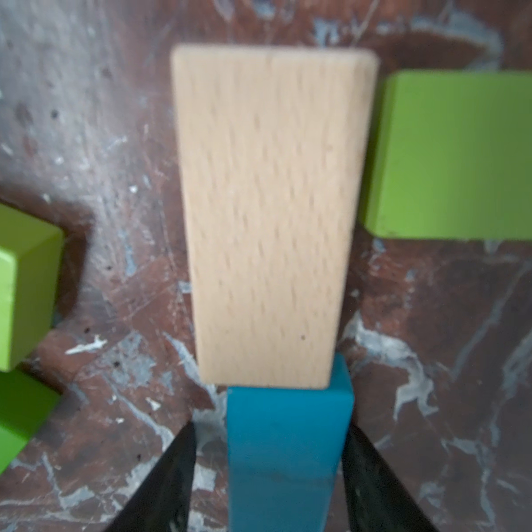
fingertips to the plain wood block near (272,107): Right by 0.0 centimetres; up by 8.8 centimetres; back by 1.3 centimetres
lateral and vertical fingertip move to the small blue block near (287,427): Right by 0.4 centimetres; up by 2.3 centimetres
